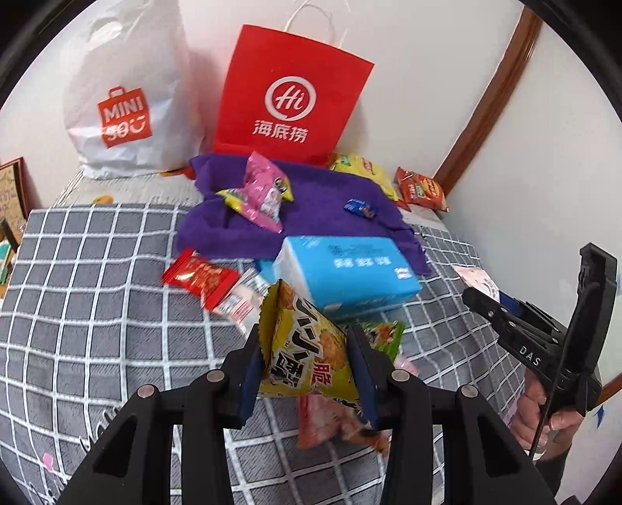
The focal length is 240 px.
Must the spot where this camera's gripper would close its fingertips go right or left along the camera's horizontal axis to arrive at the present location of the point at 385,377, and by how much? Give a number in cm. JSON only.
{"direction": "right", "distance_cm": 2.7}

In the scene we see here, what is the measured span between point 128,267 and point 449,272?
52.8cm

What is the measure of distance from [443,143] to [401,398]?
78.5cm

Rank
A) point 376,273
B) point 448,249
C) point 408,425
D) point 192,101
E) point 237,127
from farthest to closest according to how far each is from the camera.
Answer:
point 448,249 → point 237,127 → point 192,101 → point 376,273 → point 408,425

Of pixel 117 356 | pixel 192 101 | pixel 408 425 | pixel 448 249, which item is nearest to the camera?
pixel 408 425

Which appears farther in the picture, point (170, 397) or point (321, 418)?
point (321, 418)

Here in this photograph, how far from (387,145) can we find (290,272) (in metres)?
0.53

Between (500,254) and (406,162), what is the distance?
390 mm

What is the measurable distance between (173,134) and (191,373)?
1.115ft

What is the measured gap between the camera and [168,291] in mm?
214

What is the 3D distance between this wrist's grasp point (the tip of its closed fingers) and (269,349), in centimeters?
4.2

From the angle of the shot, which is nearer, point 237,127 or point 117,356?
point 117,356

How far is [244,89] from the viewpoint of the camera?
0.954 feet

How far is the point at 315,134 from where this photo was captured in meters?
0.39

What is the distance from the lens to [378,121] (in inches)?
19.54

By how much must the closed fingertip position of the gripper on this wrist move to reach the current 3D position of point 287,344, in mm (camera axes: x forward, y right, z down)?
(-38, -8, -5)

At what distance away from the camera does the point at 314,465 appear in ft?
0.50

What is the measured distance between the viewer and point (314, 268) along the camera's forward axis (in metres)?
0.22

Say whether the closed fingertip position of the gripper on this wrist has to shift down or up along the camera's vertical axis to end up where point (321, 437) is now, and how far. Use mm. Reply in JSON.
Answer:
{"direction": "down", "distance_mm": 91}

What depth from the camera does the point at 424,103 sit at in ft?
1.52

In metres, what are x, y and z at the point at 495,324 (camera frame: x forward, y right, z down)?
(0.154, 0.160, 0.046)

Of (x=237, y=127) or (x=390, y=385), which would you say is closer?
(x=390, y=385)

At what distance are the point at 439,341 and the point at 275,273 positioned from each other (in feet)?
0.81

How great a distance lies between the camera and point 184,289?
8.78 inches

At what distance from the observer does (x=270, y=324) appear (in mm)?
94

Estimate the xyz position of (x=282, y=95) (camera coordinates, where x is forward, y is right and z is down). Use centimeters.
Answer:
(31.6, -4.2, -28.7)

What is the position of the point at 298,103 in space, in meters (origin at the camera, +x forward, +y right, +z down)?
(0.334, -0.015, -0.281)
